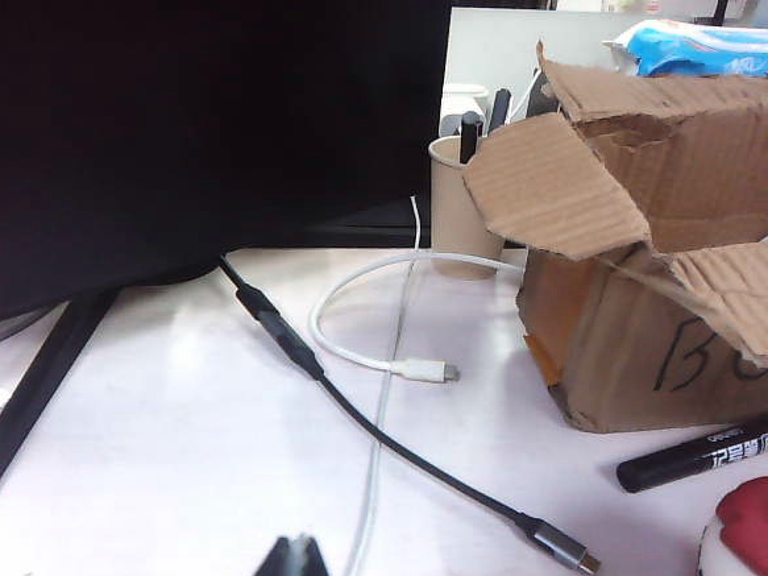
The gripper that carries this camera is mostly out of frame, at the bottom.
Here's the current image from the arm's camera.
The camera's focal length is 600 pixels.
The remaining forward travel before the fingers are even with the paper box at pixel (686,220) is 27.0 centimeters.
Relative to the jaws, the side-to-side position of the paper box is 19.8 centimeters to the right.
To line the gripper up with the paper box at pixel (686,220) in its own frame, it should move 19.8 centimeters to the right and 4.1 centimeters down.
